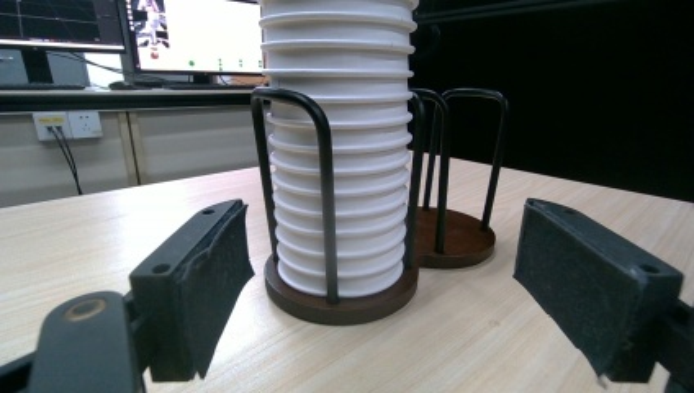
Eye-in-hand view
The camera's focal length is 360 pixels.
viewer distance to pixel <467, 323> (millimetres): 211
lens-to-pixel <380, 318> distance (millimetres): 213
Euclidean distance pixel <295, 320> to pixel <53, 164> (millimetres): 1352
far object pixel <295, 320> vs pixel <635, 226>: pixel <635, 226>
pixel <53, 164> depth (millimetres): 1165
